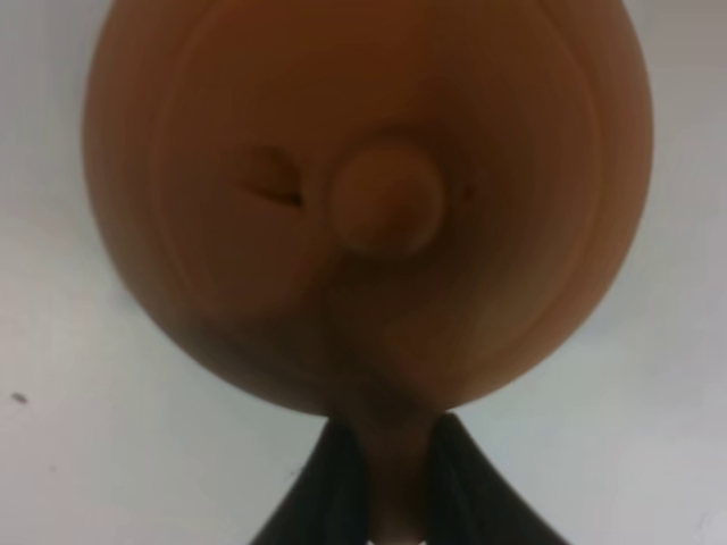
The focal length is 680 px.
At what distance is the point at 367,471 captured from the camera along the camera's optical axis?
0.10m

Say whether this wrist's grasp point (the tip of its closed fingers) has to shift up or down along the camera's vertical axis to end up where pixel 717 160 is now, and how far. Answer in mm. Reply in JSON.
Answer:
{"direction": "up", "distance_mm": 58}

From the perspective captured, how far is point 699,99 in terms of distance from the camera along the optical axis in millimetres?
158

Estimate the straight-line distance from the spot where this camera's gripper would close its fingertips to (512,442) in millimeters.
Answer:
70

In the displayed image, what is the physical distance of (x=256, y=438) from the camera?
0.551 feet

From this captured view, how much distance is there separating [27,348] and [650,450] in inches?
6.22

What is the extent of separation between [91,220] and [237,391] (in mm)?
51

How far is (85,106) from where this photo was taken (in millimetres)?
142

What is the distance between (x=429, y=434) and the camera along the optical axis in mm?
107

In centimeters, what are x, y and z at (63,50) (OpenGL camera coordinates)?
(-6.0, 4.6, -14.0)

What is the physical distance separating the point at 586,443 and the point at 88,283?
0.13 m

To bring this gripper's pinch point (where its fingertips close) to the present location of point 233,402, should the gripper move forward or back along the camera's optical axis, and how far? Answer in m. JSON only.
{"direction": "forward", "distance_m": 0.045}

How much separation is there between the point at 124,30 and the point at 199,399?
8.3cm

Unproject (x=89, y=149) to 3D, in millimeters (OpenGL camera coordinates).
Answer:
(-57, 27, -144)

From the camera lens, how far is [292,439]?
17.0 centimetres

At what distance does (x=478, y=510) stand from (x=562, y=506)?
0.377 ft

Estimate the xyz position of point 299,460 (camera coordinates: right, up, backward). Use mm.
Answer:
(-16, -46, -172)

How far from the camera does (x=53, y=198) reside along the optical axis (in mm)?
147

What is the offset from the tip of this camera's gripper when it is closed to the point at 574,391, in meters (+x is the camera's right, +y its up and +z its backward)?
(0.050, 0.001, -0.057)

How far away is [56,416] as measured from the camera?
159mm

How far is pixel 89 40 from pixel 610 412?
15.2cm

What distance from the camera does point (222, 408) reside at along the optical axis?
0.16 metres
